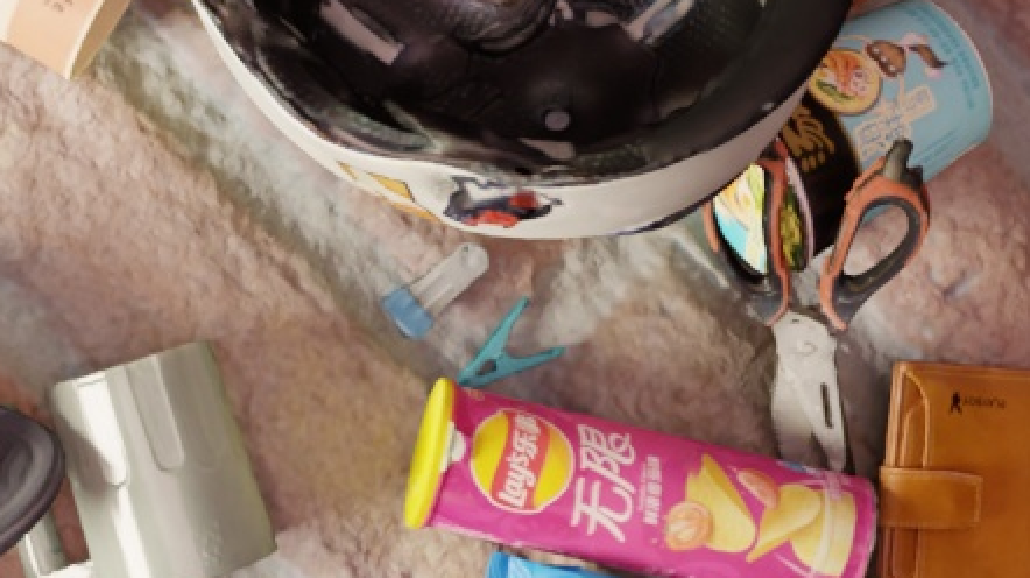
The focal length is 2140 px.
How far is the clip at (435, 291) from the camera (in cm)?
101.9
